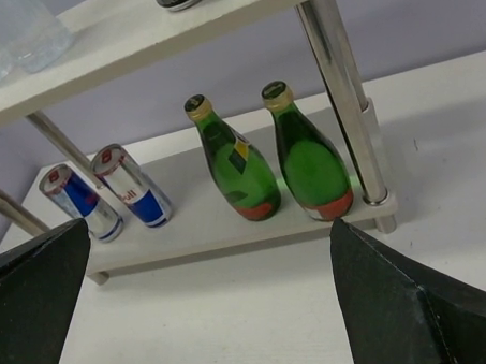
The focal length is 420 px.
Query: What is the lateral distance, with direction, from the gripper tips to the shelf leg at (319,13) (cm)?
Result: 7.5 cm right
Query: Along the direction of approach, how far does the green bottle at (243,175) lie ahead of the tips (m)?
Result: about 0.234 m
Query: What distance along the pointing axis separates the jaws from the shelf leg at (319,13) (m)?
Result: about 0.211 m
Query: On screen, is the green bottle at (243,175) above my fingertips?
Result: yes
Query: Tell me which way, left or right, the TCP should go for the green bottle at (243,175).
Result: right
